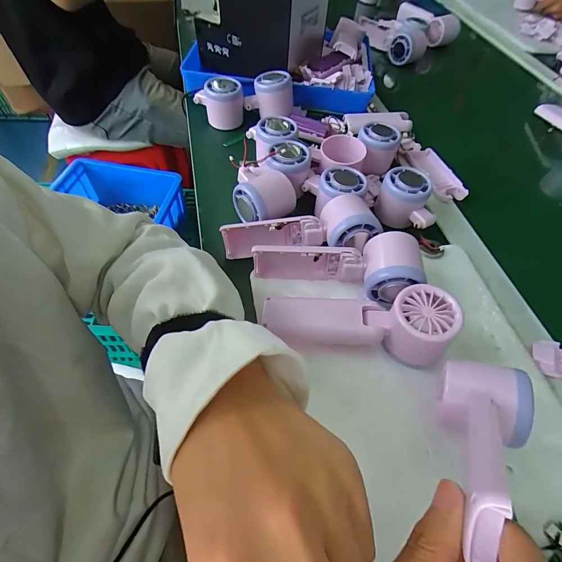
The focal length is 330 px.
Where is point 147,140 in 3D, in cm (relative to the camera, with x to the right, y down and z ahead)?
(-35.1, -37.0, 86.7)

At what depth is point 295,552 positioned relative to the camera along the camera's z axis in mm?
107

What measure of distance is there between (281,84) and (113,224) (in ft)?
1.09

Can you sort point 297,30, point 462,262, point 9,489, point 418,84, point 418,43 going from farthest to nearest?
point 418,84 → point 418,43 → point 297,30 → point 462,262 → point 9,489

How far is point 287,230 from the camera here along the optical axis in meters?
0.35

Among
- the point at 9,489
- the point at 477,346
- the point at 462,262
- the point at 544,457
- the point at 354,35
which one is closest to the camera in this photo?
the point at 9,489

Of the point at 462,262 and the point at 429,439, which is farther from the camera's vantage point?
the point at 462,262

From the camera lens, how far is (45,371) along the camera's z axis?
26.0 centimetres

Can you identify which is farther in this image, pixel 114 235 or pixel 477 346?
pixel 477 346

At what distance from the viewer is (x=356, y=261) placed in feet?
1.03

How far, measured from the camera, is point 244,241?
353mm

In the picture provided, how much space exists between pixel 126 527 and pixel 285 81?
1.812ft

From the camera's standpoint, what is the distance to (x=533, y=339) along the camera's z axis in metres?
0.34

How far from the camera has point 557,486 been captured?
0.828 ft

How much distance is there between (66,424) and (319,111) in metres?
0.54

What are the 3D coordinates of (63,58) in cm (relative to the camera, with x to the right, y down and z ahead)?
(-46.9, -48.0, 71.0)

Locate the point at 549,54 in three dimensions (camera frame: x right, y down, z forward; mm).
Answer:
(623, -525, 763)

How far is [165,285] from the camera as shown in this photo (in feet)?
0.76

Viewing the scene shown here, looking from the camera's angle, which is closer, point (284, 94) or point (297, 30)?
point (284, 94)

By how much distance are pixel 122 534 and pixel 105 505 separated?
0.03 metres

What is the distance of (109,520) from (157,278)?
218 millimetres

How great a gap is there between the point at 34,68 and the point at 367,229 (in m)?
0.88

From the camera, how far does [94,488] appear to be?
11.07 inches
